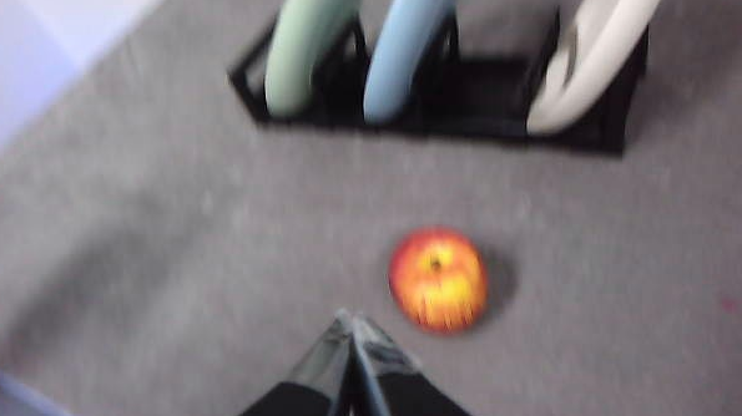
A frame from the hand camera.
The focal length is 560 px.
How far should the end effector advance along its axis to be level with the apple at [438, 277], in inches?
Approximately 9.0 in.
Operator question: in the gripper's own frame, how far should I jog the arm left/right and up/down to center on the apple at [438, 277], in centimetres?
Right 5.9 cm, down 10.2 cm.
